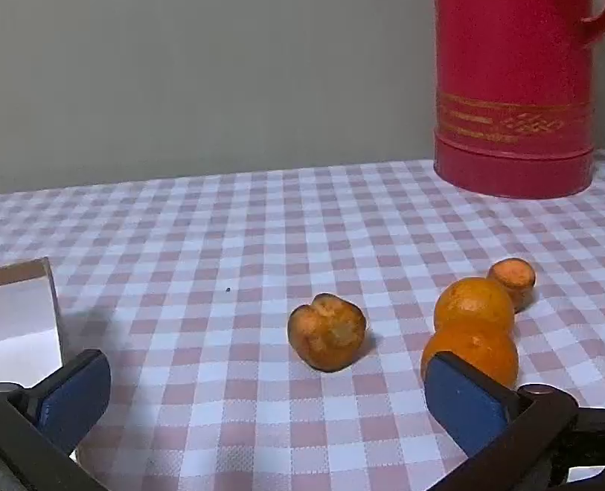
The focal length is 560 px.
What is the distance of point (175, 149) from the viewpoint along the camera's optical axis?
56.0 centimetres

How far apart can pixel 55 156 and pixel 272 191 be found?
258 millimetres

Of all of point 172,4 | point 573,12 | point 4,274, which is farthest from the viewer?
point 172,4

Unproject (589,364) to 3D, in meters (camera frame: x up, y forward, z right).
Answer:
(-0.059, 0.243, 0.141)

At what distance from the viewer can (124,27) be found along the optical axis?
50.6 cm

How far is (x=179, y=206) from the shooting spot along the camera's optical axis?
0.47 meters

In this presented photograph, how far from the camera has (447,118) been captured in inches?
18.30

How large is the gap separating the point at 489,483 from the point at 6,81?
1.984ft

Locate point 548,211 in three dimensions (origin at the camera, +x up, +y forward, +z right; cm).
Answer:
(2.5, 40.9, 19.4)

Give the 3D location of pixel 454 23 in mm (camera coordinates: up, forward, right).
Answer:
(181, 421, 127)

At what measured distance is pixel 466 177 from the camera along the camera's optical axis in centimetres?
45.8

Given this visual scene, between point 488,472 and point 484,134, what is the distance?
0.40 metres

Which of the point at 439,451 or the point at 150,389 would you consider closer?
the point at 439,451

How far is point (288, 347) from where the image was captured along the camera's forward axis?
28.0 cm

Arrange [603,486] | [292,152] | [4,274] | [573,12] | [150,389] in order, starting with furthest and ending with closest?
1. [292,152]
2. [573,12]
3. [4,274]
4. [150,389]
5. [603,486]

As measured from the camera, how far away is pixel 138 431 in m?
0.23

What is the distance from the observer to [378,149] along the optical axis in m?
0.57

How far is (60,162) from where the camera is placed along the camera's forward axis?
560 mm

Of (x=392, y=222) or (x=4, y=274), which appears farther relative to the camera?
(x=392, y=222)

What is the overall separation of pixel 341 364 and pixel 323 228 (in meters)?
0.17

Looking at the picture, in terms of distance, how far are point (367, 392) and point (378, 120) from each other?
366mm

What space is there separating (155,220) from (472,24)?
11.89 inches

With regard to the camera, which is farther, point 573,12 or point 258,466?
point 573,12
